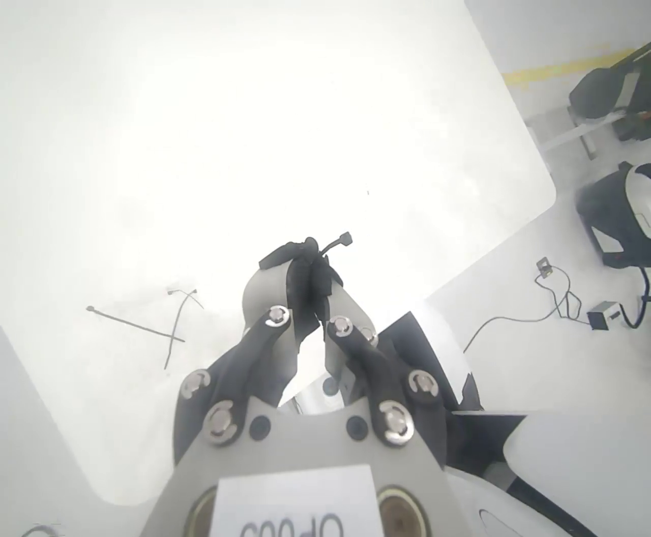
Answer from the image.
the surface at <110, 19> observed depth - 305 mm
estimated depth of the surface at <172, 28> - 329 mm
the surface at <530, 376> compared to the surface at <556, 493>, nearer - the surface at <556, 493>
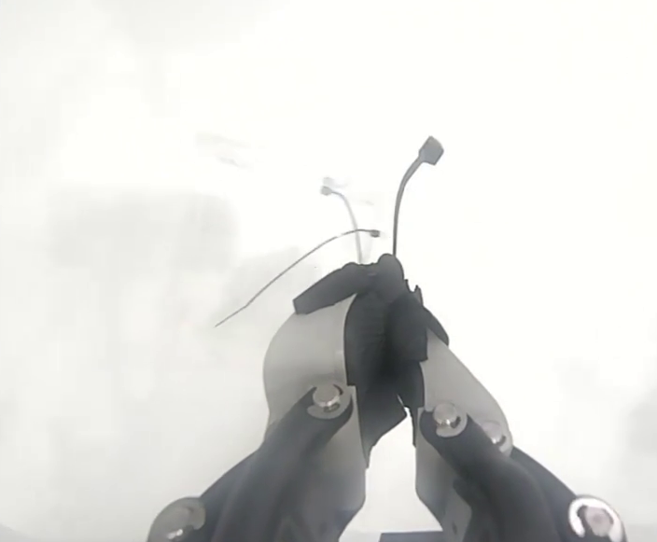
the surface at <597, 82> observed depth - 245 mm
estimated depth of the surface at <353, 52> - 221 mm
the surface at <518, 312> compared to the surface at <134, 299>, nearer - the surface at <134, 299>
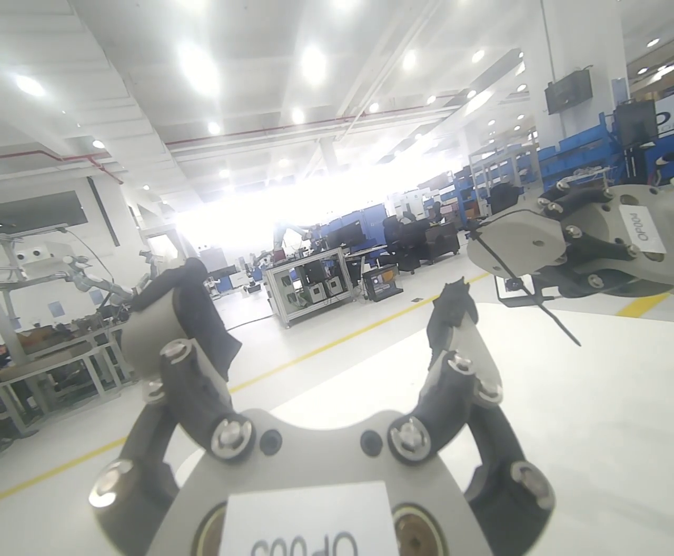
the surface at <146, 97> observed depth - 4185 mm
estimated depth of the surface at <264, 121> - 5665 mm
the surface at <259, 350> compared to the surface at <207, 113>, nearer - the surface at <259, 350>
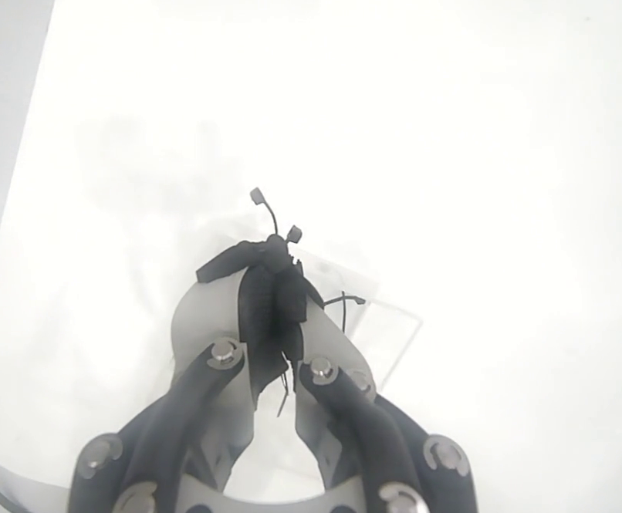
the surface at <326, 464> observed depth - 85 mm
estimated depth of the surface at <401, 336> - 199 mm
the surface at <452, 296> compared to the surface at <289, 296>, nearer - the surface at <289, 296>
